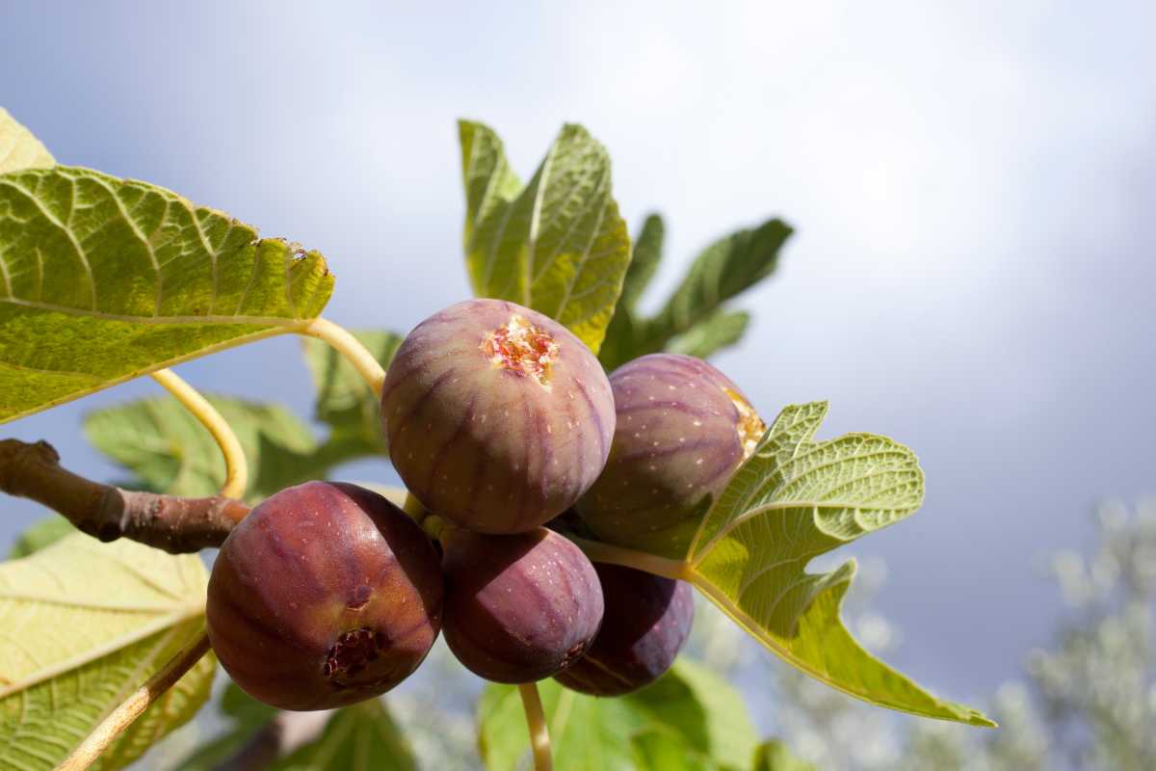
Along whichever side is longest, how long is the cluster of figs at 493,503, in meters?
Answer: About 0.122 m
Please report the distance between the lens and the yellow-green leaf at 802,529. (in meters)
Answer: About 0.367 m
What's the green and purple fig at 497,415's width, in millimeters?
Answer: About 48 mm
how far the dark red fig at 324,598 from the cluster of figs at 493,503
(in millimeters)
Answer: About 40 mm
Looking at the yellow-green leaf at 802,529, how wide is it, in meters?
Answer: About 0.064 m
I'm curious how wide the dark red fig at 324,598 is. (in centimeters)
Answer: About 4.8 cm
